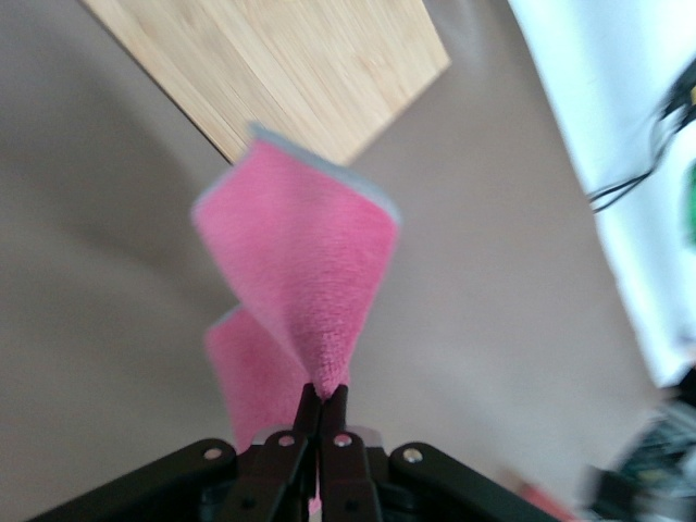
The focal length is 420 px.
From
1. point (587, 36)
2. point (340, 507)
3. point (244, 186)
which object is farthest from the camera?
point (587, 36)

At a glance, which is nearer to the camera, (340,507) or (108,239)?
(340,507)

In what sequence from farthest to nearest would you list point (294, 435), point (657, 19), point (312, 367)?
point (657, 19) > point (312, 367) > point (294, 435)

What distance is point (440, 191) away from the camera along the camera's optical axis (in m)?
0.499

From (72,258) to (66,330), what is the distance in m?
0.064

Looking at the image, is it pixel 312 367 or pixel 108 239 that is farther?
pixel 108 239

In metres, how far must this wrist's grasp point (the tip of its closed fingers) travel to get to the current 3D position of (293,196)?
0.092

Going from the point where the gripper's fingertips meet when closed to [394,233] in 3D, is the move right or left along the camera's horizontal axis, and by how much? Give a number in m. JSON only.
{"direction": "right", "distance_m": 0.027}

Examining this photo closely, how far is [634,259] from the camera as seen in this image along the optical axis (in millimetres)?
779

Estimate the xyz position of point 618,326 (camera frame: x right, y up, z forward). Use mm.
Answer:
(531, -122, 832)

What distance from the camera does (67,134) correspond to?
311 millimetres

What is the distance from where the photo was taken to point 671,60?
63.6 centimetres

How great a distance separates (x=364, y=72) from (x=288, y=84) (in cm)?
7.8

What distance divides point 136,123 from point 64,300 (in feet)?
0.515

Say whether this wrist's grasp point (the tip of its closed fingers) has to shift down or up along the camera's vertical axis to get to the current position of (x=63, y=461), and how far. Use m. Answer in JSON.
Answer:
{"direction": "down", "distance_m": 0.119}

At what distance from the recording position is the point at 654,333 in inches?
36.47

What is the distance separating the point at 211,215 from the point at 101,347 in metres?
0.265

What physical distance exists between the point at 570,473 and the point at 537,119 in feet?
2.715

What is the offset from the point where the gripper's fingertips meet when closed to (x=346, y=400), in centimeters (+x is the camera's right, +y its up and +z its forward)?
(0.9, 1.4, -1.5)

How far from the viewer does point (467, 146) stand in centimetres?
49.6

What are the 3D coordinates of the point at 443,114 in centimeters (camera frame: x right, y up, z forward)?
(10.1, 16.7, 46.5)

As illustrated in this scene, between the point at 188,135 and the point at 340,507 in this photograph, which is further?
the point at 188,135

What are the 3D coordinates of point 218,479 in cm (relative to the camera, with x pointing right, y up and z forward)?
(-3.4, -5.4, 10.6)

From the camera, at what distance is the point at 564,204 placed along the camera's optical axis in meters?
0.624

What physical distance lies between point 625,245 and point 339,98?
0.624 m

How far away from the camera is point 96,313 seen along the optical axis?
1.180 ft

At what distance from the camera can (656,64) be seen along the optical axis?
0.623 m
